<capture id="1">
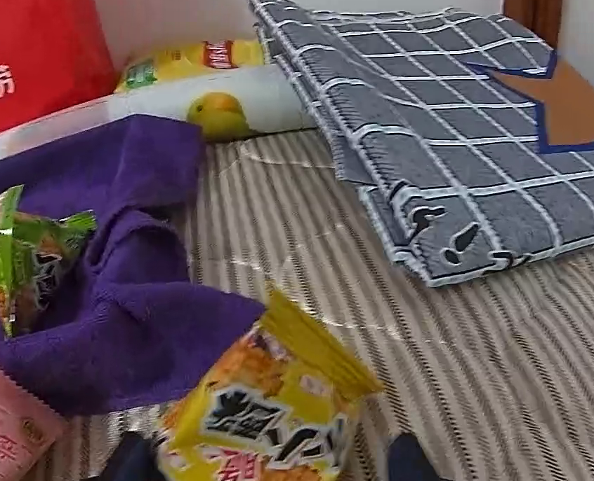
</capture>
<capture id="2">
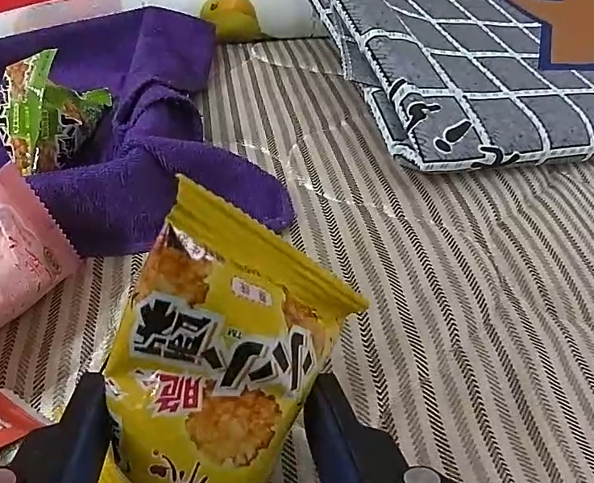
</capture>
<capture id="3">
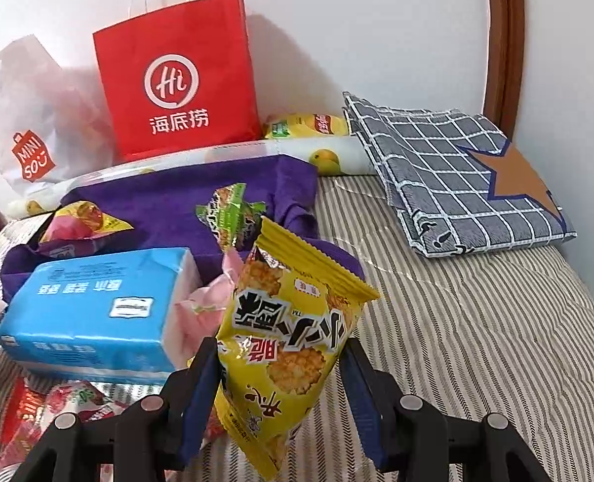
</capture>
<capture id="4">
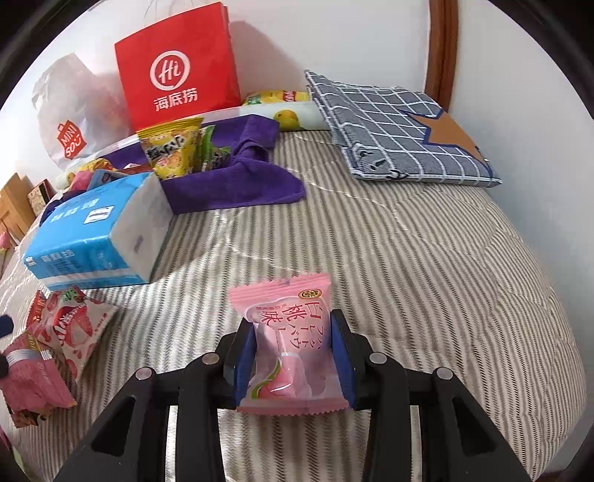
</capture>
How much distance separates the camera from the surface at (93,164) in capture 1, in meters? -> 0.276m
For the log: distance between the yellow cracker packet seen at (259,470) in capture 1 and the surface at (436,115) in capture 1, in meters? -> 0.230m
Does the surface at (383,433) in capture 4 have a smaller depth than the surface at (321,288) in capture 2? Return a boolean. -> true
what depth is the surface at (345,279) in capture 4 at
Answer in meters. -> 0.151m
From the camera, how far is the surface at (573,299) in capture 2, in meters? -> 0.182m
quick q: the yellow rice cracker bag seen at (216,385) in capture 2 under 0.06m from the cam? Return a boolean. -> false
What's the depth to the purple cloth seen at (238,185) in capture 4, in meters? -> 0.192m
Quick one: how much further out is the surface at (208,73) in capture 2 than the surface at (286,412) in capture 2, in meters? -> 0.200m
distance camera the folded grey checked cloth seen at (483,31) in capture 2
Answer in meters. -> 0.296m
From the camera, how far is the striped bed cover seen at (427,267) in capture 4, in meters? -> 0.154m
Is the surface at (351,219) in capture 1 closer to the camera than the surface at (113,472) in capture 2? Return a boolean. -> false
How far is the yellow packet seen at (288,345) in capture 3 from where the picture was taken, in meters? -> 0.094m
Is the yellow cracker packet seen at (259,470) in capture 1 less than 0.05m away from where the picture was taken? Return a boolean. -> false
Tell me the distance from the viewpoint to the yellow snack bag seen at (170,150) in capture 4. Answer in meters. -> 0.181m
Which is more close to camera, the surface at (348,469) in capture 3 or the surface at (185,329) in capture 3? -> the surface at (348,469) in capture 3
